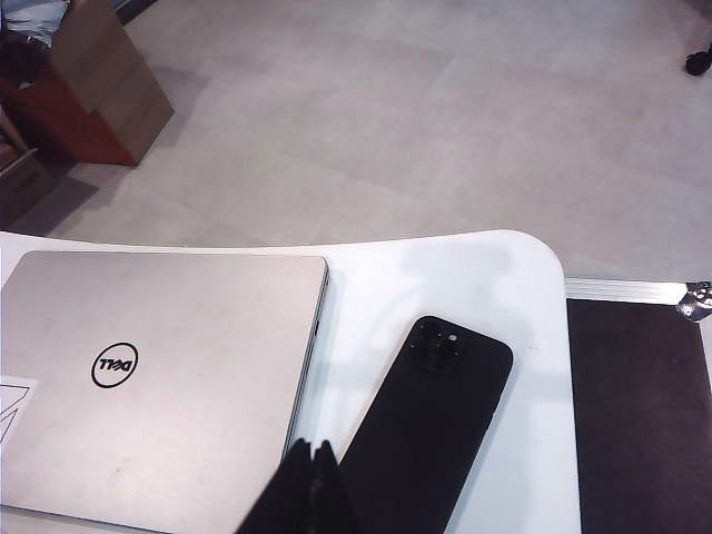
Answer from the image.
Query: Tell me how far into the scene the phone @ 427,444 sits, measured from the camera. Give it in m. Reply in plain English.
Result: That's 0.3m.
Query: Find the distance between the laptop @ 156,379 and the camera. Give it in m. Reply in plain English.
Result: Looks like 0.4m.
Query: Please determine how far apart the laptop @ 156,379 and the phone @ 427,444 are. Give it in m. Reply in plain English.
Result: It comes to 0.2m.
Query: Distance of point 167,129 from camera < 1m? (Y/N)
Result: N
Query: Roughly how far is point 114,164 from point 523,409 in the actual scene in m? Reply in plain English.
Result: They're about 1.8m apart.
Query: If you measured from the camera, how much farther would point 114,164 be than point 41,53 in m? Reply in plain English.
Result: 0.4m behind.
